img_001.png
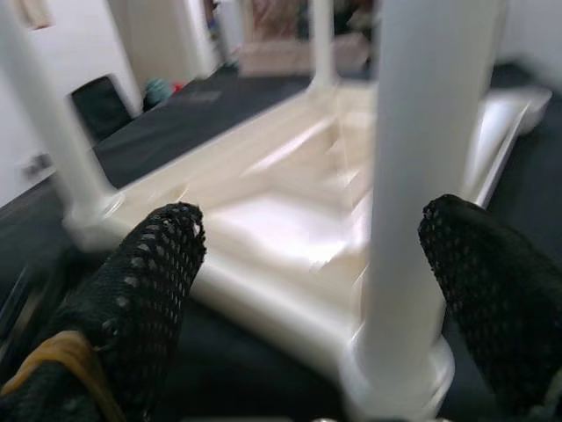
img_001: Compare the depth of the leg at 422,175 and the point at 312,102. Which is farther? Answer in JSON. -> {"value": "point at 312,102"}
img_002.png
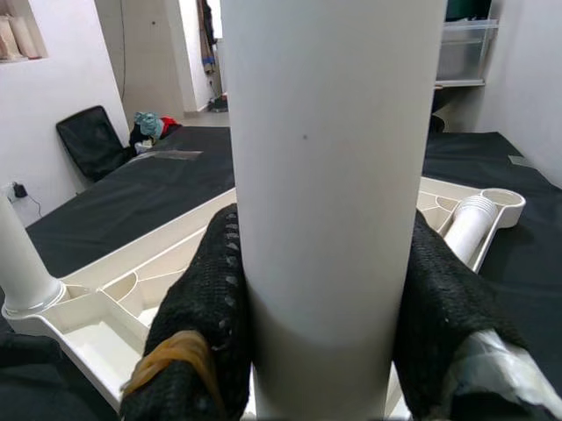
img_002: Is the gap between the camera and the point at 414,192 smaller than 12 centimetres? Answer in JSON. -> {"value": true}
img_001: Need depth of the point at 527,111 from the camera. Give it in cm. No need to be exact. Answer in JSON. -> {"value_cm": 46}
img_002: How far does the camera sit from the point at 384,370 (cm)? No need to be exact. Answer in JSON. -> {"value_cm": 7}
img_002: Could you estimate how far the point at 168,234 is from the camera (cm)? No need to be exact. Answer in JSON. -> {"value_cm": 45}
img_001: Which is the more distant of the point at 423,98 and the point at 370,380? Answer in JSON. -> {"value": "point at 370,380"}
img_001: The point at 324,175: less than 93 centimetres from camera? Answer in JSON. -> {"value": true}
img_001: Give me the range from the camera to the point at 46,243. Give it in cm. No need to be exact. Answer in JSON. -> {"value_cm": 39}
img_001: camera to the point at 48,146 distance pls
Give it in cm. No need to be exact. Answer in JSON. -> {"value_cm": 32}
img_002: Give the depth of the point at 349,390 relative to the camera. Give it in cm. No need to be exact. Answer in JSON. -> {"value_cm": 7}
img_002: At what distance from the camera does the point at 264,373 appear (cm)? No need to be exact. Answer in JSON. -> {"value_cm": 7}
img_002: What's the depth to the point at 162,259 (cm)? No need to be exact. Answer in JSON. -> {"value_cm": 41}
